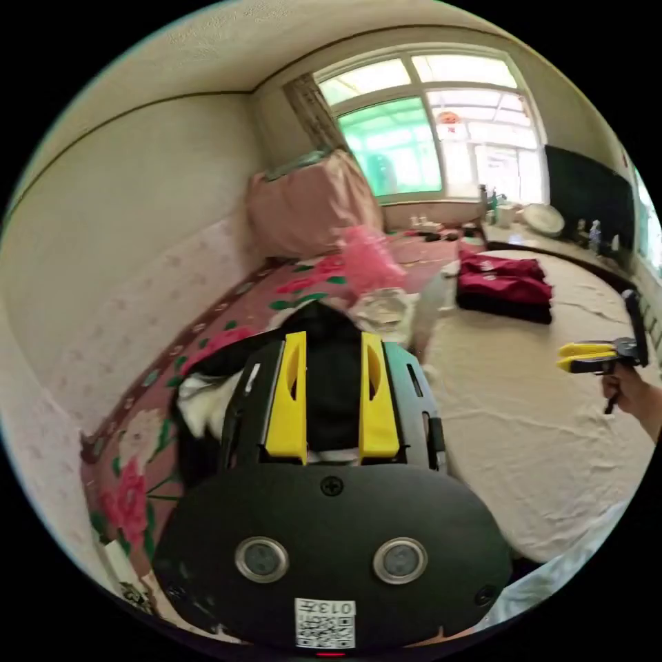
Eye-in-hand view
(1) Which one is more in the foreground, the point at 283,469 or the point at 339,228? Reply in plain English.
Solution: Out of the point at 283,469 and the point at 339,228, closest to the camera is the point at 283,469.
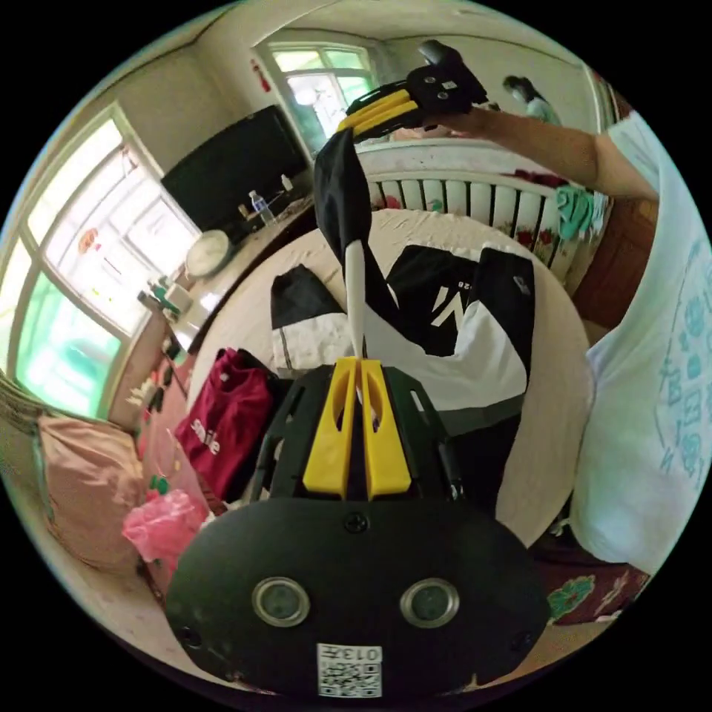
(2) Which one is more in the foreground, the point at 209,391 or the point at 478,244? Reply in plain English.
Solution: Out of the point at 209,391 and the point at 478,244, closest to the camera is the point at 209,391.
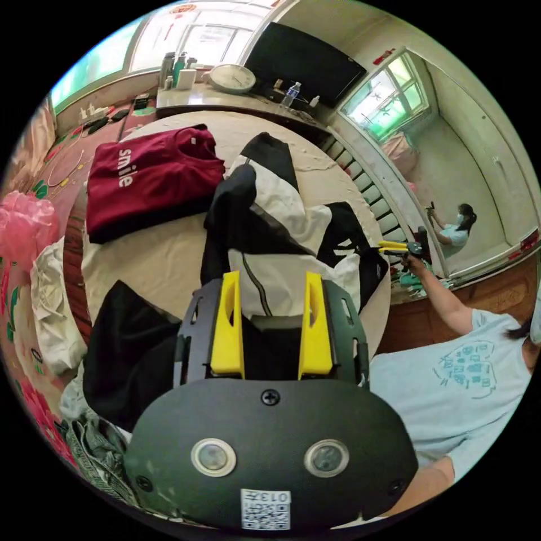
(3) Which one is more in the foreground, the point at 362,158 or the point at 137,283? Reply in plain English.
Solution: Out of the point at 362,158 and the point at 137,283, closest to the camera is the point at 137,283.
